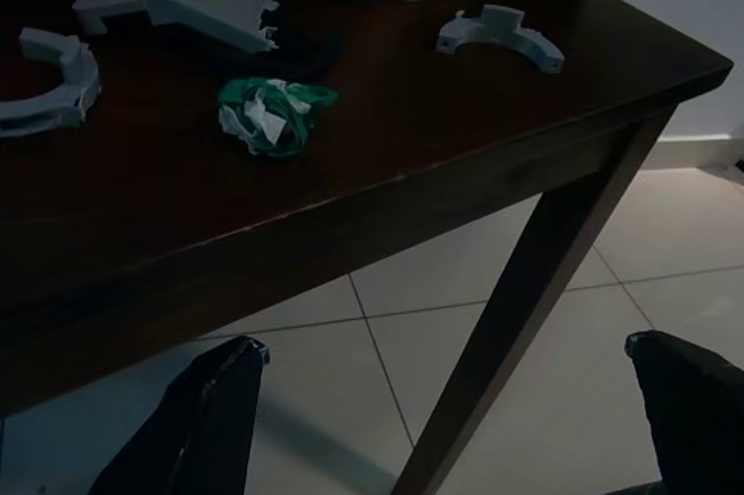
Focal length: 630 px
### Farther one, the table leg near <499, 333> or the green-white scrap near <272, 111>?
The table leg.

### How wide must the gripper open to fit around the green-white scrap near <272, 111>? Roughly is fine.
~4 centimeters.

